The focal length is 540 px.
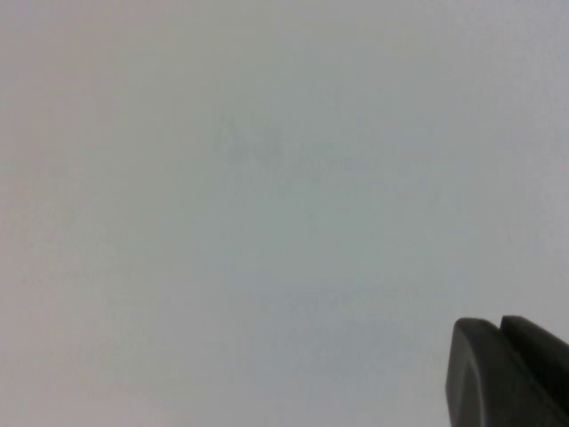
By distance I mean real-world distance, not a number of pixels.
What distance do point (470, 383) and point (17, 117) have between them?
585 mm

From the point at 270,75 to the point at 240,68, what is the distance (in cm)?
3.2

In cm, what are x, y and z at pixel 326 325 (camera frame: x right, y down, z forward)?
(4.5, 11.9, 60.6)

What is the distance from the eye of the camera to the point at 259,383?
0.620 metres

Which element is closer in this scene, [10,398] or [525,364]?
[525,364]

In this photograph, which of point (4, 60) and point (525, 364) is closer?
point (525, 364)

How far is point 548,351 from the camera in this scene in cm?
9.7

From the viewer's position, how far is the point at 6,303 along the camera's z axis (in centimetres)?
61.2

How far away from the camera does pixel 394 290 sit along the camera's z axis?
0.595 metres

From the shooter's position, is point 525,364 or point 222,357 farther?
point 222,357

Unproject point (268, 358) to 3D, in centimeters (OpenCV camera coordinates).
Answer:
(-2.1, 15.9, 61.5)

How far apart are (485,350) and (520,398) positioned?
1.5 centimetres

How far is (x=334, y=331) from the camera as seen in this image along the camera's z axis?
0.606 metres

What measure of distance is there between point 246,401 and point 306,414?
7.0 cm

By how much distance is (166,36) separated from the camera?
0.555 meters

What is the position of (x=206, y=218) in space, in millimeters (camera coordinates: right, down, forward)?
(-87, -1, 588)

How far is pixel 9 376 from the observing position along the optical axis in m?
0.628

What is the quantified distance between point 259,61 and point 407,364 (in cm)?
36.7

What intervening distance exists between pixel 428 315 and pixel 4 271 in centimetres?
47.3

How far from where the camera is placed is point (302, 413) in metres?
0.625

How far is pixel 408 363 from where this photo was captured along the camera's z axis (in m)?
0.609
